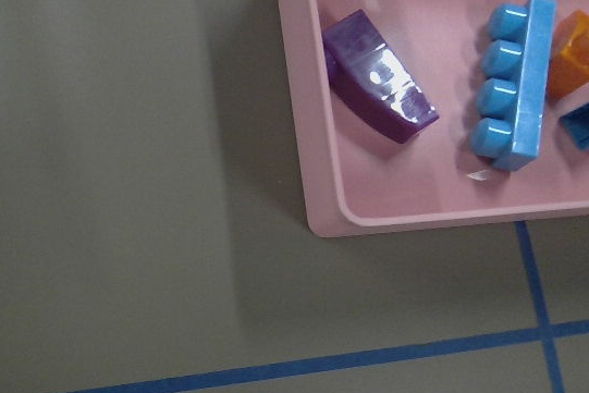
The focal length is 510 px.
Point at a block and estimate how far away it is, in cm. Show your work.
Location: (510, 99)
Endpoints: (501, 169), (521, 7)
Size in pixels = √((521 - 501)² + (169 - 7)²) = 163 px
True size ≈ 12.1 cm
Depth = focal length × true size / size in pixels = 510 × 12.1 / 163 = 37.9 cm
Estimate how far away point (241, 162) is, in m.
0.36
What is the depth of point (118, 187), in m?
0.35
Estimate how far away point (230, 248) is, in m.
0.35
